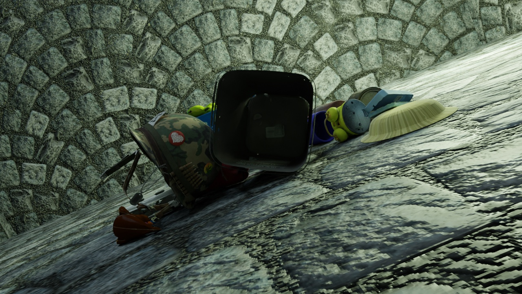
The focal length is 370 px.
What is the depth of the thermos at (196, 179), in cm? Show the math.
Edges: (169, 182), (248, 172)
Actual size across the view ~ 19.5 cm
Apparent size = sqrt((248 - 169)**2 + (182 - 172)**2) = 80 px
Distance from the camera = focal length * actual size / apparent size = 370 * 19.5 / 80 = 90.2 cm
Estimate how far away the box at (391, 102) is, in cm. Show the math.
Edges: (364, 114), (411, 92)
Actual size across the view ~ 11.7 cm
Apparent size = sqrt((411 - 364)**2 + (114 - 92)**2) = 52 px
Distance from the camera = focal length * actual size / apparent size = 370 * 11.7 / 52 = 83.2 cm
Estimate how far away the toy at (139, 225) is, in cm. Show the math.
Edges: (112, 228), (160, 228)
Actual size across the view ~ 9.1 cm
Apparent size = 160 - 112 = 48 px
Distance from the camera = focal length * actual size / apparent size = 370 * 9.1 / 48 = 70.1 cm
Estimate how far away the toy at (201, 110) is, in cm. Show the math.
Edges: (187, 112), (212, 108)
Actual size across the view ~ 7.9 cm
Apparent size = sqrt((212 - 187)**2 + (112 - 108)**2) = 25 px
Distance from the camera = focal length * actual size / apparent size = 370 * 7.9 / 25 = 116.9 cm
